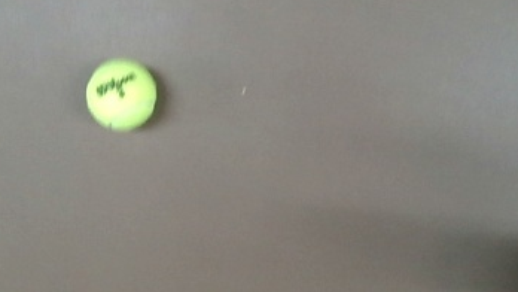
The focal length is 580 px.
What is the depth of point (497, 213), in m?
0.611
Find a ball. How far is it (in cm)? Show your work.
Location: (122, 90)
Edges: (121, 58), (121, 130)
Span in the image = 130 - 58 = 72 px
Real span ≈ 7.1 cm
Distance = focal length · real span / span in the image = 580 · 7.1 / 72 = 57.2 cm
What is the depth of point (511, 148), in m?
0.604
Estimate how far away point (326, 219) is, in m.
0.619
